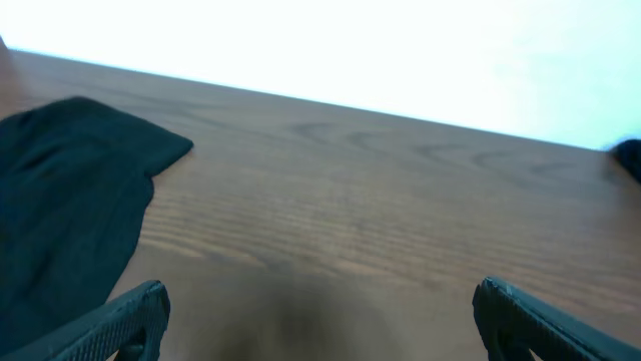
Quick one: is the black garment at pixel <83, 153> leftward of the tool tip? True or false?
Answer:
true
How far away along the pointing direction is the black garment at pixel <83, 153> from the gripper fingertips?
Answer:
29 cm
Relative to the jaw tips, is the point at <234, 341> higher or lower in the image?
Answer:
lower
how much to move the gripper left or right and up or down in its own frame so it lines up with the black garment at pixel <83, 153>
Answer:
left 29 cm, down 7 cm
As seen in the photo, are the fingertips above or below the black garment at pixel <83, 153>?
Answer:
below
